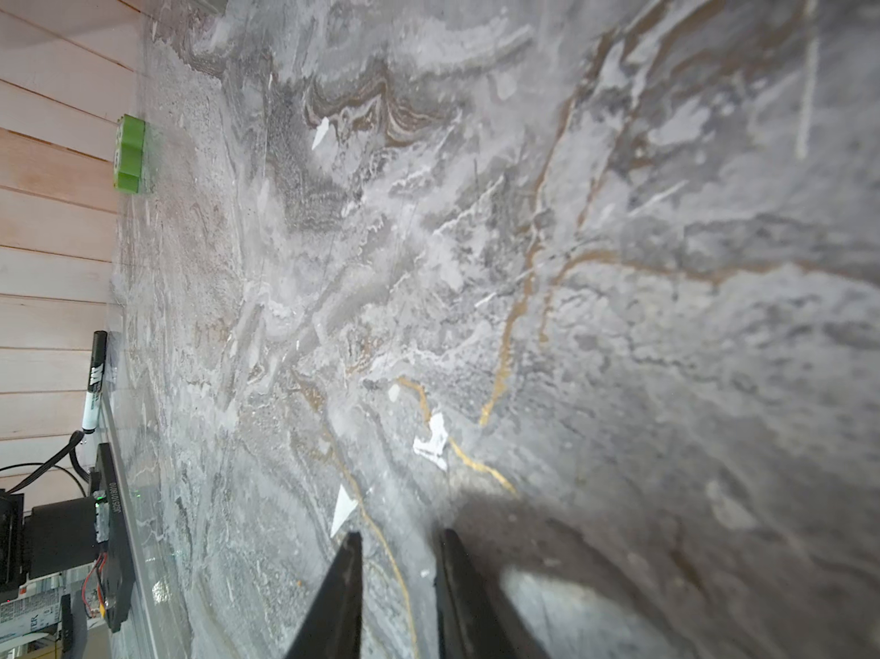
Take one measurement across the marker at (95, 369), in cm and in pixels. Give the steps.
Real size: about 14.4 cm
Edges: (88, 433), (100, 330)
Apparent size = sqrt((100 - 88)^2 + (433 - 330)^2) = 104 px
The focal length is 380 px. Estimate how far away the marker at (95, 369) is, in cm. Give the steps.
Depth = focal length * real size / apparent size = 380 * 14.4 / 104 = 52.6 cm
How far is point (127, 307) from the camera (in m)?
0.419
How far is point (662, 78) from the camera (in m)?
0.069
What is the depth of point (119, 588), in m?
0.347
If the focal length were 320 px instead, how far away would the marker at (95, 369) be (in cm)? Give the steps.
Depth = focal length * real size / apparent size = 320 * 14.4 / 104 = 44.3 cm
